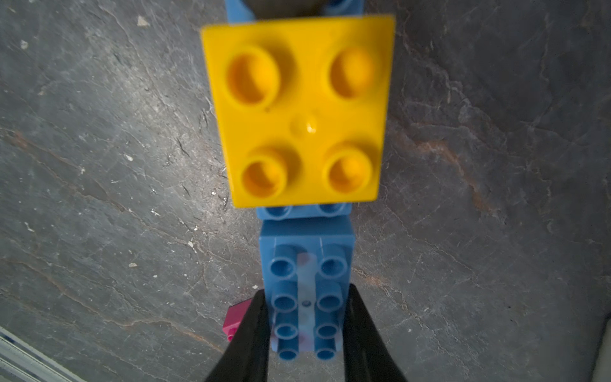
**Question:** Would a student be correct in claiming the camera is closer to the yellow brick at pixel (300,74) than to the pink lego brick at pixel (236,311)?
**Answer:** Yes.

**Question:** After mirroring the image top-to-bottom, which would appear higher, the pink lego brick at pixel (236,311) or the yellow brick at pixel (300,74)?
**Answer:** The pink lego brick.

